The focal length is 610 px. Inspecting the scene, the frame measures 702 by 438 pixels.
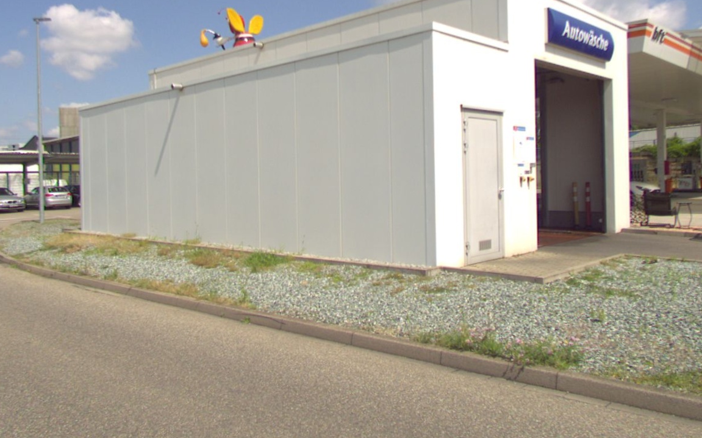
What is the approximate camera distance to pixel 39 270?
36.0 ft

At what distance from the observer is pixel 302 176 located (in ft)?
32.7

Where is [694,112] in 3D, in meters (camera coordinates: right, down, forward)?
(19.38, -5.90, 35.10)

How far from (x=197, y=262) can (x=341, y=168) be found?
2995 mm

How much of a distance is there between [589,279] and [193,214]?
25.2ft

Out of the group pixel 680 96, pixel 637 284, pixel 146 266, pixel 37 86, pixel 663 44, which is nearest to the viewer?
pixel 637 284

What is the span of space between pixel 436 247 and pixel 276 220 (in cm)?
329

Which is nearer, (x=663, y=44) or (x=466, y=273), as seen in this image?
(x=466, y=273)

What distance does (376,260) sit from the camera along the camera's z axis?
9.02 metres

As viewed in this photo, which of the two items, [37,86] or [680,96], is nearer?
[37,86]

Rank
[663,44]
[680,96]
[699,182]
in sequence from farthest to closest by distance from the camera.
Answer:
[699,182] > [680,96] > [663,44]

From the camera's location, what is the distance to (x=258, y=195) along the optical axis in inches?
422

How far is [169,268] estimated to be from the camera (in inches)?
402

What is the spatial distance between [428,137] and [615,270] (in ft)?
9.83

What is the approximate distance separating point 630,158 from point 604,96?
1.47 metres

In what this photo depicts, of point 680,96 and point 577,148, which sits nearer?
point 577,148

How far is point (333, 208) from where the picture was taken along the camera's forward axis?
9.51m

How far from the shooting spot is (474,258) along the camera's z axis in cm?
892

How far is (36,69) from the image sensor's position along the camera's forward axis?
21.2 m

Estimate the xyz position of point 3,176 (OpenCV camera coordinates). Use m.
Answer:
(-22.03, -2.62, 37.40)

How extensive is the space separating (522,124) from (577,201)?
493cm

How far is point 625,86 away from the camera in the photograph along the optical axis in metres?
13.4

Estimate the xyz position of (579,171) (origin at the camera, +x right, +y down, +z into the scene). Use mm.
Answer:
(5283, -1089, 14392)
